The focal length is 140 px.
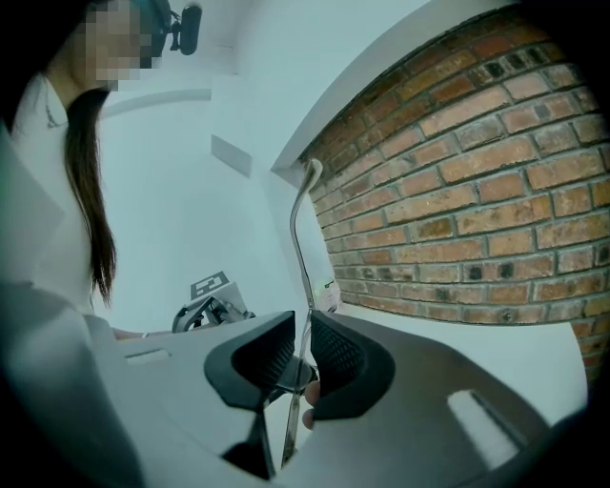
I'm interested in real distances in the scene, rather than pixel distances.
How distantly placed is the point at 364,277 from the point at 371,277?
3.1 centimetres

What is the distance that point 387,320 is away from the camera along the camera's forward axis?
0.407 meters

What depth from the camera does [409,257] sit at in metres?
0.350

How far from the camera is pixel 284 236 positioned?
607 mm

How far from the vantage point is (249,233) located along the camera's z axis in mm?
563

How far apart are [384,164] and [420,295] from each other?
0.390 meters

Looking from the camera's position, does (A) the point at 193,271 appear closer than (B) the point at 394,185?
No

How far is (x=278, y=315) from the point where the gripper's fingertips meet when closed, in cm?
1.7

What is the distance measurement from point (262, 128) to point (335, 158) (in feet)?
1.159

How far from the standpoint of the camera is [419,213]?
0.304 m

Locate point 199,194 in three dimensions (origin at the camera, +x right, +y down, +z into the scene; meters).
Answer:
(-0.444, -0.193, 0.508)

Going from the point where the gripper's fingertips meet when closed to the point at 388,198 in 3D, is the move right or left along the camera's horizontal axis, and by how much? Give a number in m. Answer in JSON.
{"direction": "right", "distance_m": 0.241}

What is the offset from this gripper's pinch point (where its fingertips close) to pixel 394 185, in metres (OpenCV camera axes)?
(0.248, -0.205, 0.236)

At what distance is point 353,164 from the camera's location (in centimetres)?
43.0

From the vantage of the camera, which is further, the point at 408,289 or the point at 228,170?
the point at 228,170

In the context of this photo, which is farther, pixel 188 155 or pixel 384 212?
pixel 188 155

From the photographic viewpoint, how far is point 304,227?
2.097 ft

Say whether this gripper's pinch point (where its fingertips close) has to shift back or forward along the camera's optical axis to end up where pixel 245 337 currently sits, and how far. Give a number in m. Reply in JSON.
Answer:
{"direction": "back", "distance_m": 0.045}

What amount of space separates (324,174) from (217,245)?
1.681 ft

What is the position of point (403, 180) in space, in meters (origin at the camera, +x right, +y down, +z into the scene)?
(0.256, -0.158, 0.318)

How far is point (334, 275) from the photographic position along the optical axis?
65.7 centimetres

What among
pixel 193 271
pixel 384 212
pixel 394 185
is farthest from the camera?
pixel 193 271

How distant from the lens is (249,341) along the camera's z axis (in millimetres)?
59

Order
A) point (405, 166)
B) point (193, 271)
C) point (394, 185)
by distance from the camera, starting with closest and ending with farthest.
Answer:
point (405, 166)
point (394, 185)
point (193, 271)

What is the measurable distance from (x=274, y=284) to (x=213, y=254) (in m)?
0.274

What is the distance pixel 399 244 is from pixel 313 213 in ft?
1.303

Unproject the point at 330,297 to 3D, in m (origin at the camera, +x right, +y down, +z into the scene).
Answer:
(0.082, 0.190, 0.457)
